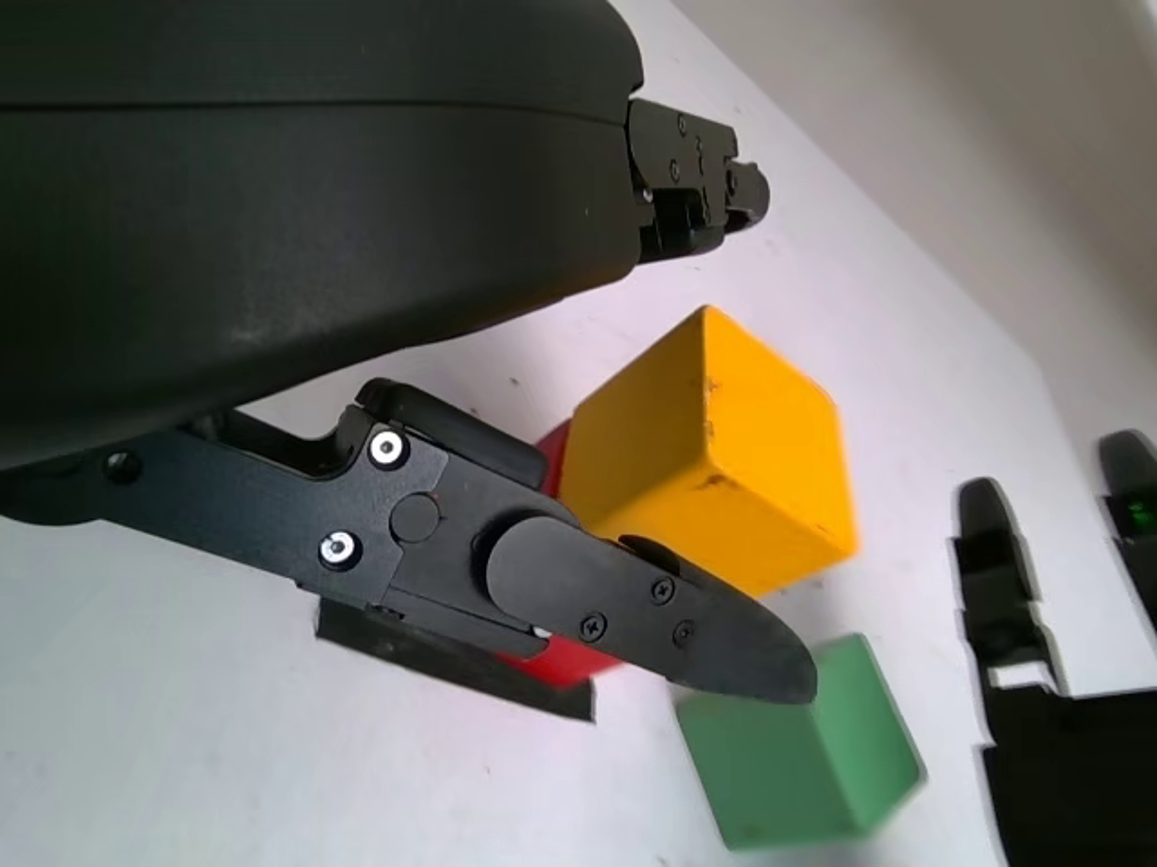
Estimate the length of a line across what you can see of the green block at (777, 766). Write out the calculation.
Actual span ≈ 6.4 cm
Opposite edges: (707, 794), (900, 718)
Span in the image = √((900 − 707)² + (794 − 718)²) = 207 px
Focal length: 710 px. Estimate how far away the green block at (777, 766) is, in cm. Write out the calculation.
Distance = focal length × actual span ÷ span in the image = 710 × 6.4 ÷ 207 = 22.0 cm
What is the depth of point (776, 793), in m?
0.205
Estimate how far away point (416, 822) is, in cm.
15.8
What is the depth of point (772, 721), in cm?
20.4
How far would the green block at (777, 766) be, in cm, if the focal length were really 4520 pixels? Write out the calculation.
Distance = focal length × actual span ÷ span in the image = 4520 × 6.4 ÷ 207 = 139.7 cm
